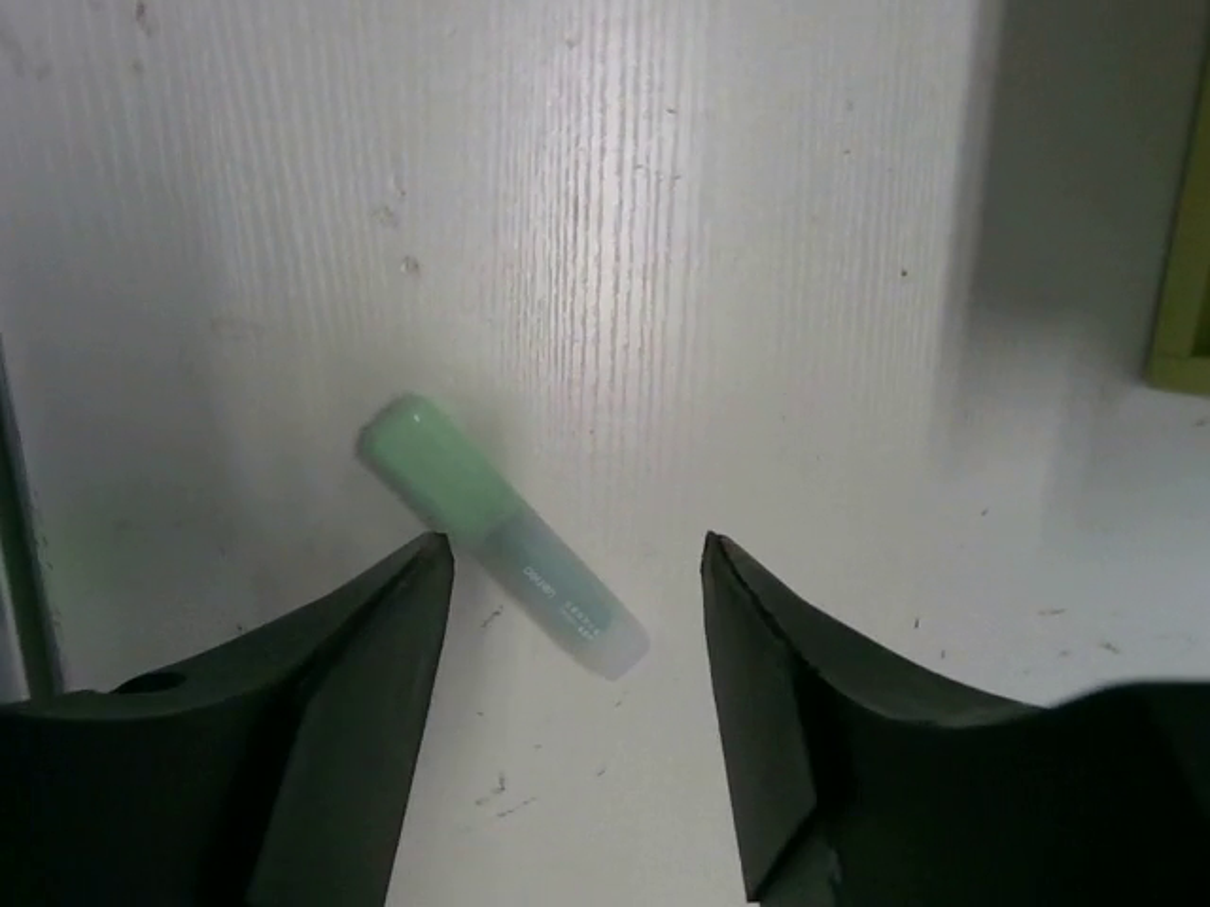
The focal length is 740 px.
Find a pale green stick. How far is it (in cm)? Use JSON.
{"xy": [501, 535], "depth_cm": 23.1}
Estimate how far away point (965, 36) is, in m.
0.24
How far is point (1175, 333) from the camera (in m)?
0.28
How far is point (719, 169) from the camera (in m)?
0.23
